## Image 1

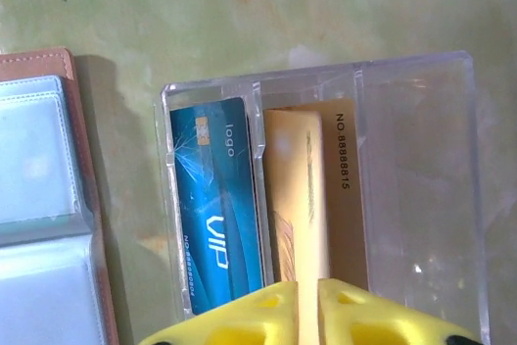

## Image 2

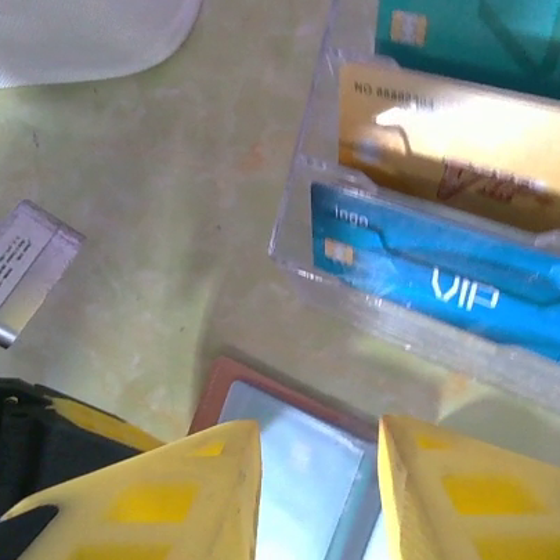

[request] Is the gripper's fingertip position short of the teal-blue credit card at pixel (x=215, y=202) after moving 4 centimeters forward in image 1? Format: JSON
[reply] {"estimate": true}
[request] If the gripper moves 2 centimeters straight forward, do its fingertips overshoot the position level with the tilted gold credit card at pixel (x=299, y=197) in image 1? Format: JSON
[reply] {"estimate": false}
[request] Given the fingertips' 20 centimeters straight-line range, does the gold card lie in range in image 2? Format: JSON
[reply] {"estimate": true}
